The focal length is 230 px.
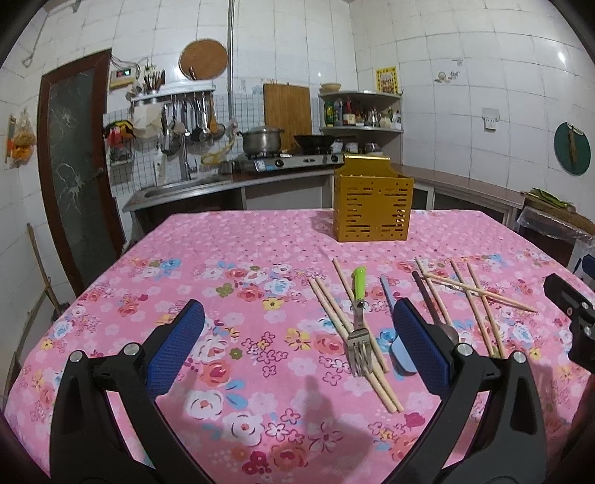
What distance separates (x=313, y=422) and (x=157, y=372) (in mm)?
142

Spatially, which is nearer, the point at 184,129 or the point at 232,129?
the point at 184,129

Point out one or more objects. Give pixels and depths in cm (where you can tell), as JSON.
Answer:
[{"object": "green-handled fork", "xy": [358, 316], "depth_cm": 25.1}, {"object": "blue spoon", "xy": [399, 352]}, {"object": "pink floral tablecloth", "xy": [238, 253], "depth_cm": 40.8}, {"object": "yellow slotted utensil holder", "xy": [373, 201], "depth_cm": 41.9}]

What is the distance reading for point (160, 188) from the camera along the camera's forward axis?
3.772 feet

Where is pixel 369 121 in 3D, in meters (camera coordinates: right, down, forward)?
(0.616, -0.985, 1.713)

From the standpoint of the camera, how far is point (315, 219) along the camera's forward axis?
56.2cm

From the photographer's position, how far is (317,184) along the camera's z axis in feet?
4.80

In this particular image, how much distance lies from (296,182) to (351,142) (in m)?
0.94

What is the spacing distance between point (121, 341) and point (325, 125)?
210.9cm

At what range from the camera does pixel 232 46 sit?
1.25 meters

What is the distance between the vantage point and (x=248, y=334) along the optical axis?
23.6 cm

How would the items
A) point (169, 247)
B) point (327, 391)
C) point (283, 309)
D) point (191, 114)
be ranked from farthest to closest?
point (191, 114)
point (169, 247)
point (283, 309)
point (327, 391)

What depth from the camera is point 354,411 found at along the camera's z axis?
0.14m

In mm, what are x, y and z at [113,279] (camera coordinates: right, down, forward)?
(-329, 76, 308)

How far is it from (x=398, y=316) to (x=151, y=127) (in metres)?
1.56

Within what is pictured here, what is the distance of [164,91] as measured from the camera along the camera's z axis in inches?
43.15

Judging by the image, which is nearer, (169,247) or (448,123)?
(169,247)

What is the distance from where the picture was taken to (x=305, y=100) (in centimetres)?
172.5
